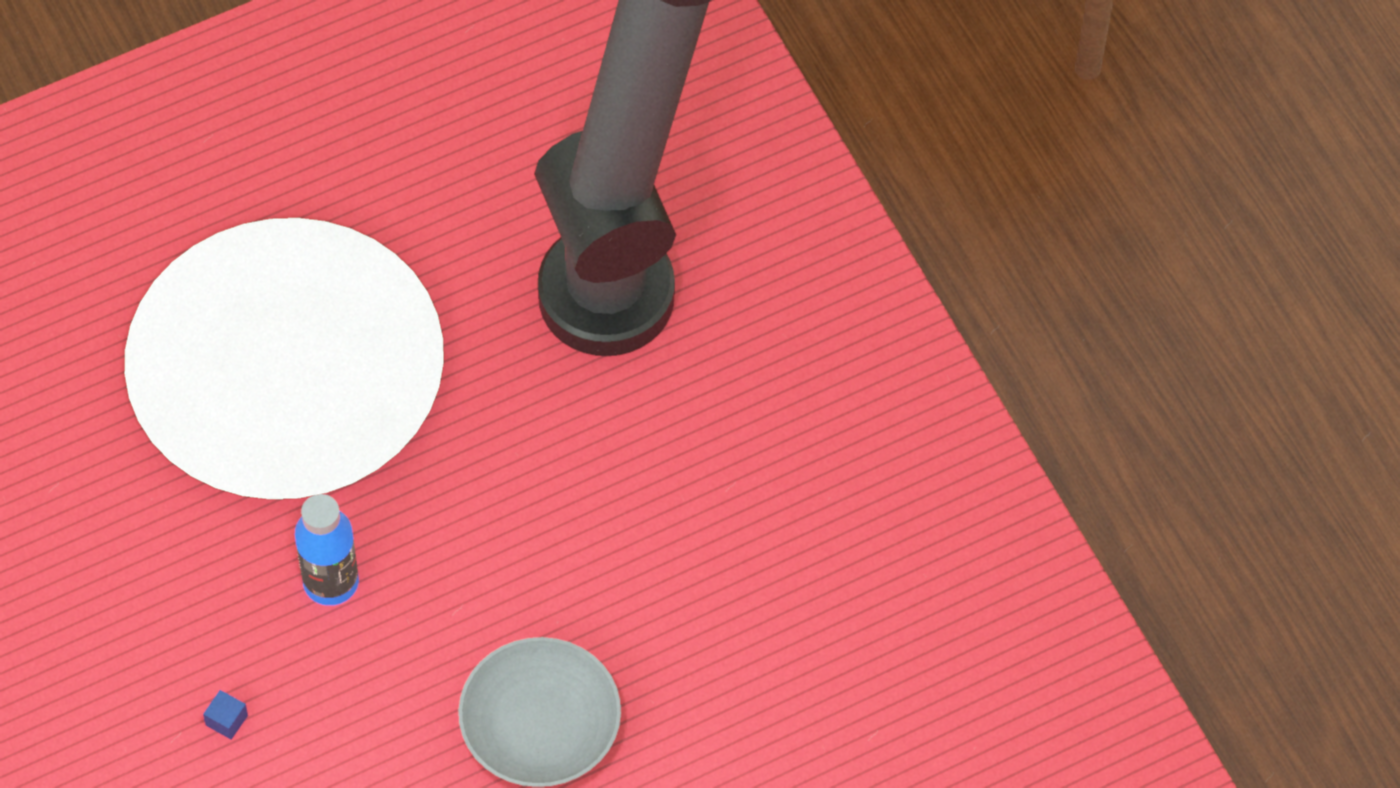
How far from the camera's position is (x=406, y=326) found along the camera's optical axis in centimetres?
362.5

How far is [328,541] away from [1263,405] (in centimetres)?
132.1

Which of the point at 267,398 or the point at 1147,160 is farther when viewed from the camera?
the point at 1147,160

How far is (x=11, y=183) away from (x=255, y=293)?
0.244 meters

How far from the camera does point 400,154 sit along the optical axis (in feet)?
12.197

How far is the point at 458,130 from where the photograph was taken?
3730 mm

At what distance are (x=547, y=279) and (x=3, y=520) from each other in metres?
0.500

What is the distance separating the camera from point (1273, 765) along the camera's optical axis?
4.216 m

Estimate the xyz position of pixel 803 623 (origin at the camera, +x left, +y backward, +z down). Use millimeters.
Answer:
(-85, -3514, 190)

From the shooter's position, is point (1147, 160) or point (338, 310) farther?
point (1147, 160)

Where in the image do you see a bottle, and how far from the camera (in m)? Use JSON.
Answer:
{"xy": [326, 552], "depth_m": 3.432}

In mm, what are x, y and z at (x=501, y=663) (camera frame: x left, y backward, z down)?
(162, -3474, 220)

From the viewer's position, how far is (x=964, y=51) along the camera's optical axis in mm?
4598

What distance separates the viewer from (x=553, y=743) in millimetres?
3458

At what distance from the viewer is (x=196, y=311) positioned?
143.07 inches

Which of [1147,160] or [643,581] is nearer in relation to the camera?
[643,581]

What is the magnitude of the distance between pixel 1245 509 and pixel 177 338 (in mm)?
1248

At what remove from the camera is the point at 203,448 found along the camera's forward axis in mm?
3569

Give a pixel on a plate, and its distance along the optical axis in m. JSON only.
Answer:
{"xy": [284, 358], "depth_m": 3.619}
